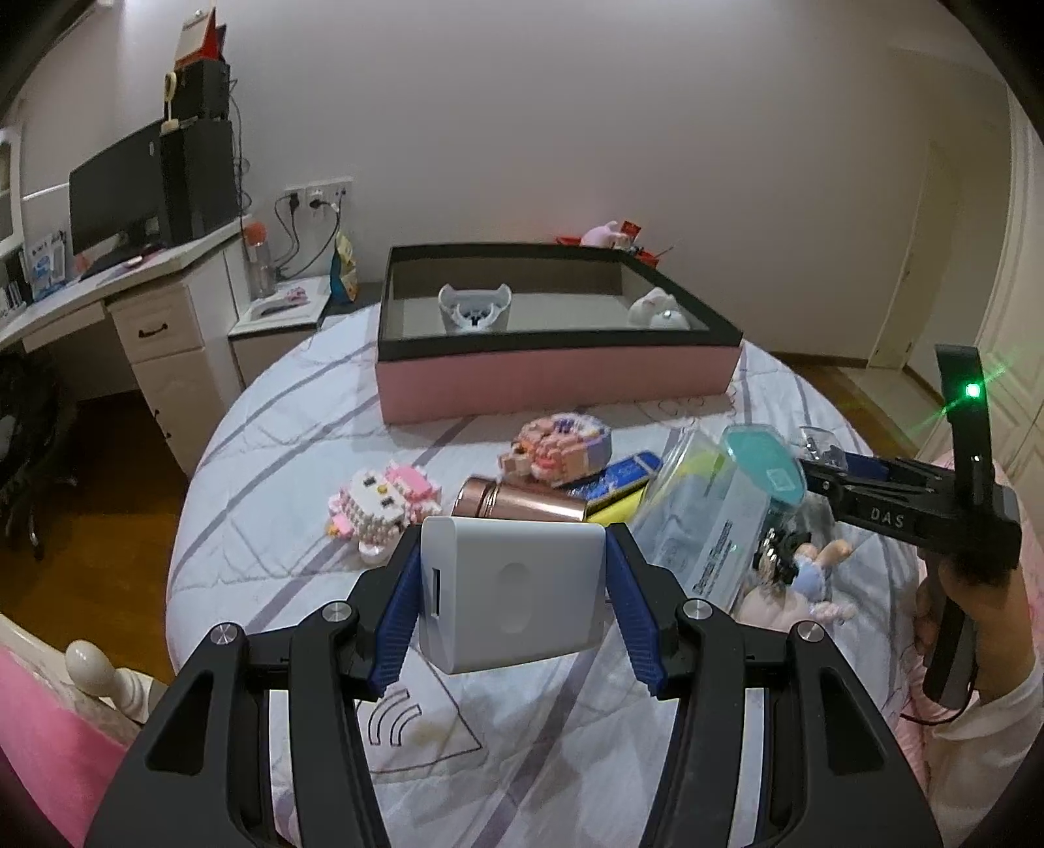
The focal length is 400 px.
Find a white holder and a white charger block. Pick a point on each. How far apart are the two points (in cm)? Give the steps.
White holder: pixel (472, 310), depth ≈ 28.8 cm
White charger block: pixel (513, 590), depth ≈ 9.3 cm
Gap across the image ≈ 13.2 cm
Depth gap = 28.8 - 9.3 = 19.5 cm
Straight-line distance = √(gap across the image² + depth gap²) = √(13.2² + 19.5²) = 23.5 cm
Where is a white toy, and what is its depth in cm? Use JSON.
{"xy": [660, 313], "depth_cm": 32.1}
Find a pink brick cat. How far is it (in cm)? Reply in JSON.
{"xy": [385, 502], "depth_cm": 17.6}
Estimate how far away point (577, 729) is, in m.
0.119
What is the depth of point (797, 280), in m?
1.674
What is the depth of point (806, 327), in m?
1.897
